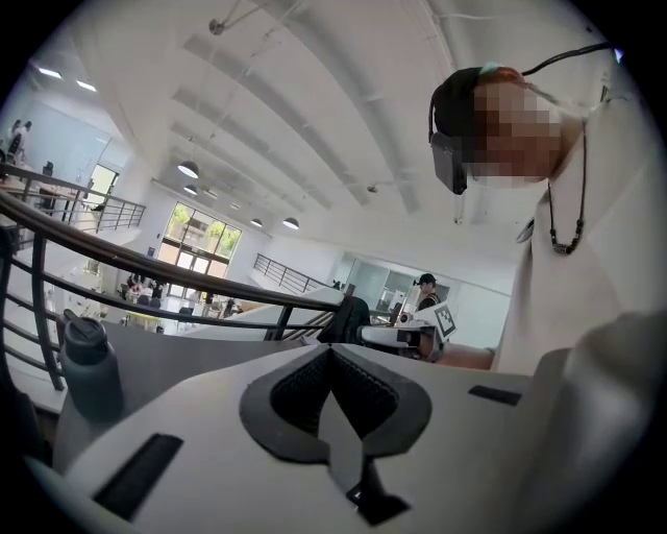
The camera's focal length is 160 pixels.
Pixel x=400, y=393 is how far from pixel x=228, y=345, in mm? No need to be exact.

~729 millimeters

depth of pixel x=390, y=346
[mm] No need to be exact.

231 millimeters from the camera.

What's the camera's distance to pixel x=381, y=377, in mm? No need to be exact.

Maybe 65 millimeters.

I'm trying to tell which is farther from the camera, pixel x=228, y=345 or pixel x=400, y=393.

The farther one is pixel x=228, y=345.

